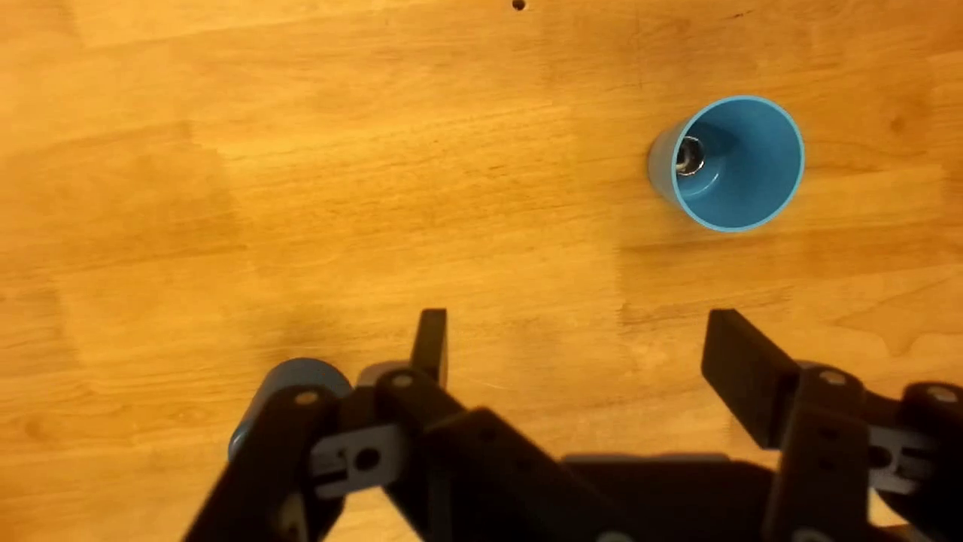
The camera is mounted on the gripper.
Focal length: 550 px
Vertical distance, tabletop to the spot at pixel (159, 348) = 0 centimetres
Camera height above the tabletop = 41 centimetres
